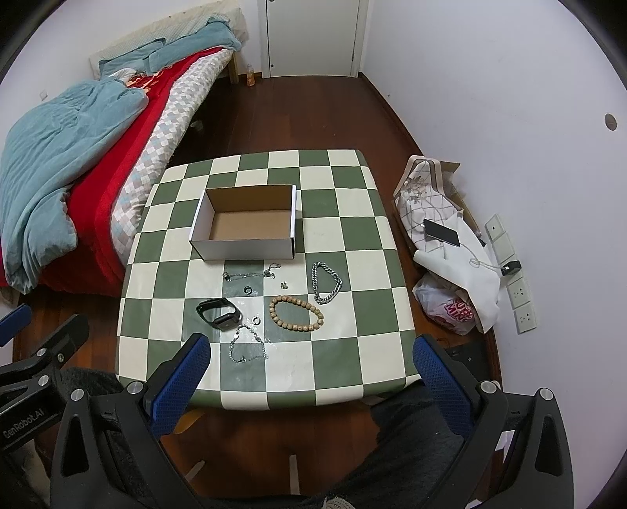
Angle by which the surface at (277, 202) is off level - 85°
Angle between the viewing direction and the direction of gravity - 29°
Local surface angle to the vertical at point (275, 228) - 90°
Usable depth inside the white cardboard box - 7 cm
